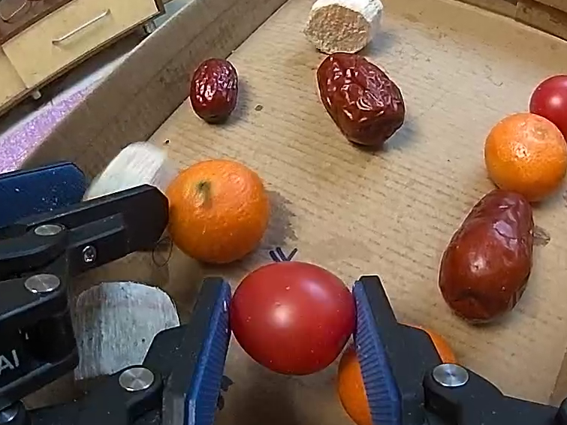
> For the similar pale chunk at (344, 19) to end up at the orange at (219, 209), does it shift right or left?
left
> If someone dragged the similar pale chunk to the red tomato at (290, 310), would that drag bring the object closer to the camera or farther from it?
closer
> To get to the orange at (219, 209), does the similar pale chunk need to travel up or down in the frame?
down
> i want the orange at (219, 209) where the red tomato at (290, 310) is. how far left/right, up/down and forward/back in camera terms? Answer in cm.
2.2 cm right, 2.1 cm down, 3.8 cm back
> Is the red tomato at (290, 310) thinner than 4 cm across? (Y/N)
Y
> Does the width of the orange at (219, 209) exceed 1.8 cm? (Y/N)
Y
